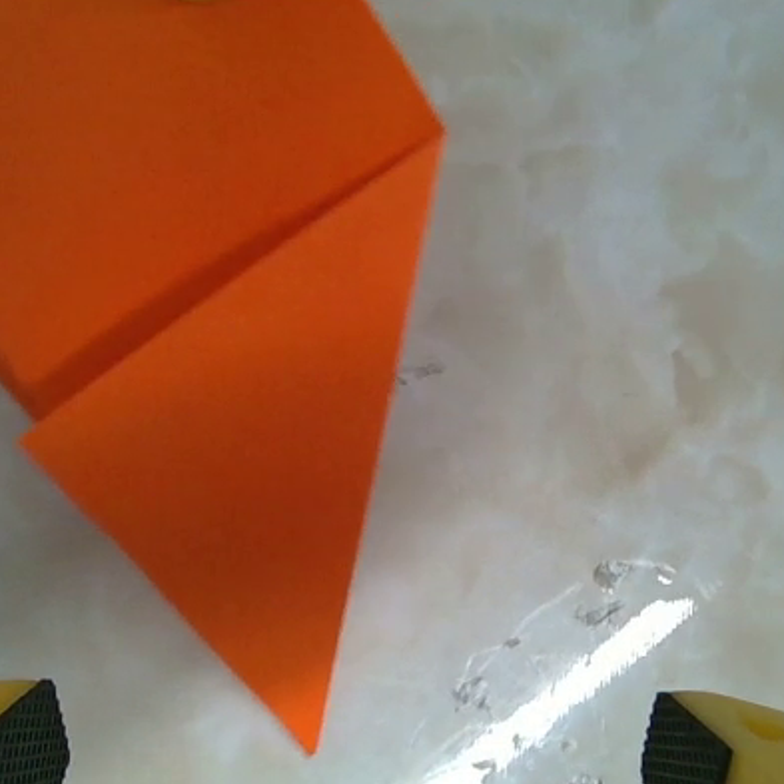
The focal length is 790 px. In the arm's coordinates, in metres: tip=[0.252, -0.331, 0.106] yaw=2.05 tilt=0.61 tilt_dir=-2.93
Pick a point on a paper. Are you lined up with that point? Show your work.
Paper: at (186, 314)
Going straight down, the gripper lands at: (289, 645)
Gap right in the image ~ -0.024 m
Gap up in the image ~ 0.061 m
Image right, in the arm's axes = (cos(yaw), sin(yaw)) = (cos(2.05), sin(2.05)) = (-0.461, 0.887)
Image up, in the arm's axes = (-sin(yaw), cos(yaw)) = (-0.887, -0.461)
Move = gap right * image right + gap up * image up = -0.024 * (-0.461, 0.887) + 0.061 * (-0.887, -0.461) = (-0.043, -0.049) m
Target = tip + move = (0.252, -0.331) + (-0.043, -0.049) = (0.209, -0.380) m
Length of the move = sqrt((-0.043)**2 + (-0.049)**2) = 0.065 m
Lined up (within 0.02 m)? 0.065 >= 0.02, so no
